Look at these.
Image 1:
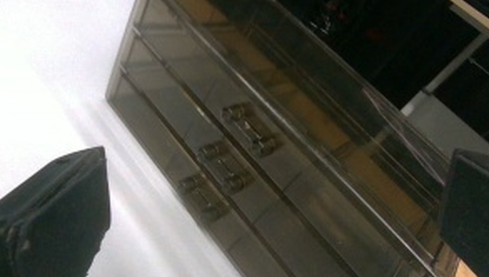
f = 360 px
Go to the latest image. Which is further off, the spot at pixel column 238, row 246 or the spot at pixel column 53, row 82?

the spot at pixel column 53, row 82

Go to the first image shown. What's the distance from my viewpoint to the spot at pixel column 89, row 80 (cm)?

28.8 cm

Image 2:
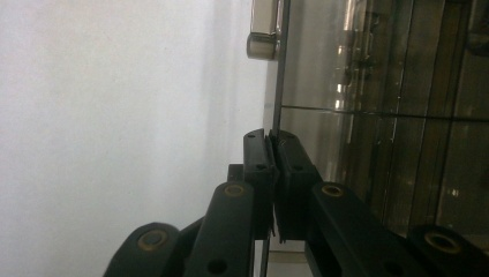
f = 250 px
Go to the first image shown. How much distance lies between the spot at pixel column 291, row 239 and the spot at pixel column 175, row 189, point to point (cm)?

9.2 cm

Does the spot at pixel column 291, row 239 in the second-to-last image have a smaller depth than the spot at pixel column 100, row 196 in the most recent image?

no

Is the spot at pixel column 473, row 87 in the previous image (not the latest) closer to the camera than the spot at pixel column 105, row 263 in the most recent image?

no

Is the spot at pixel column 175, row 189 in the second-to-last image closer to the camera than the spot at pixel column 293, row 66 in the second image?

no

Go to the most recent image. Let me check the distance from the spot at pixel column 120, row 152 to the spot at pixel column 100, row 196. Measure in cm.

2.8 cm

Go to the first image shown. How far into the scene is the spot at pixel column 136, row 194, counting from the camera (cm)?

23.7 cm

